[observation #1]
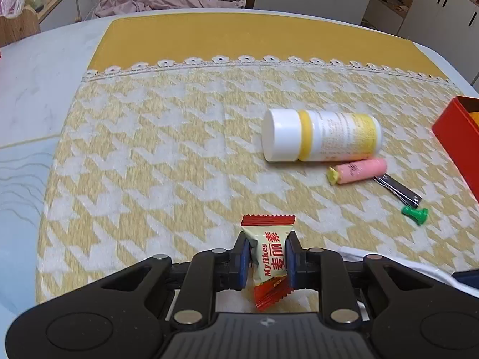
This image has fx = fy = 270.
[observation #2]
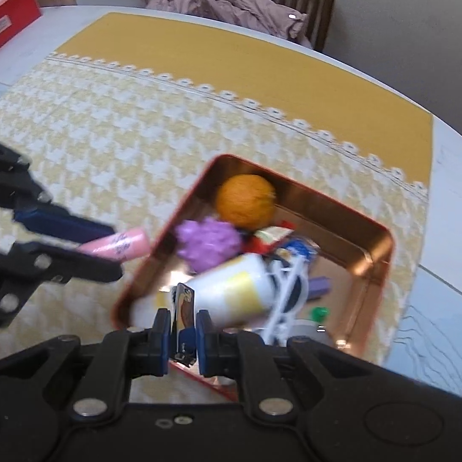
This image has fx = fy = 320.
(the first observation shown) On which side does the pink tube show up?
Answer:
Right.
